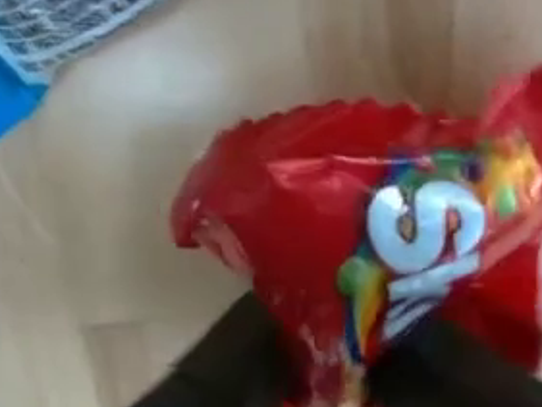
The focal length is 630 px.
<question>Determine the distance from the red candy at column 440, row 240 to the surface at column 0, row 155.
1) 2.4 inches
2) 4.0 inches
3) 6.5 inches</question>
<answer>1)</answer>
<question>how far away is the surface at column 504, row 282 from the surface at column 353, row 10
1) 2.6 inches
2) 1.0 inches
3) 1.6 inches</question>
<answer>3)</answer>
<question>How far is the surface at column 49, row 58 away from the surface at column 413, row 93?
1) 1.9 inches
2) 4.2 inches</question>
<answer>1)</answer>
<question>Can you tell how far the red candy at column 440, row 240 is from the camera?
1) 2.8 inches
2) 7.4 inches
3) 4.6 inches</question>
<answer>1)</answer>
<question>Estimate the camera's range to the surface at column 504, row 282.
1) 0.7 inches
2) 1.5 inches
3) 3.3 inches</question>
<answer>3)</answer>
<question>Let me know the depth of the surface at column 353, row 10.
1) 3.3 inches
2) 1.6 inches</question>
<answer>1)</answer>
